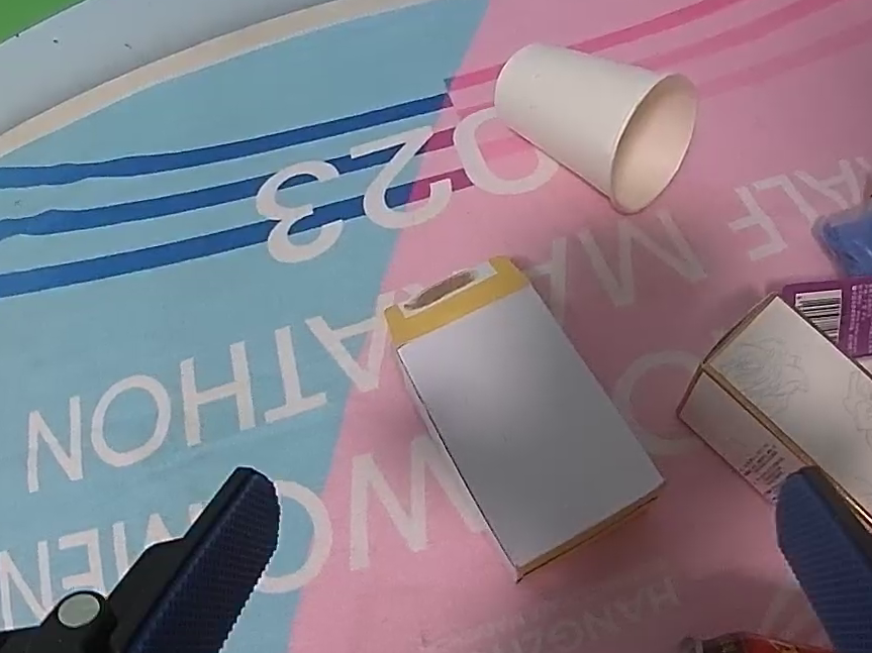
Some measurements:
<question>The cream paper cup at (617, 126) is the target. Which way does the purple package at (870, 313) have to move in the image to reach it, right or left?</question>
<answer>left</answer>
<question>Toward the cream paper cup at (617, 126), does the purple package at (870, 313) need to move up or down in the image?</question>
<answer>up</answer>
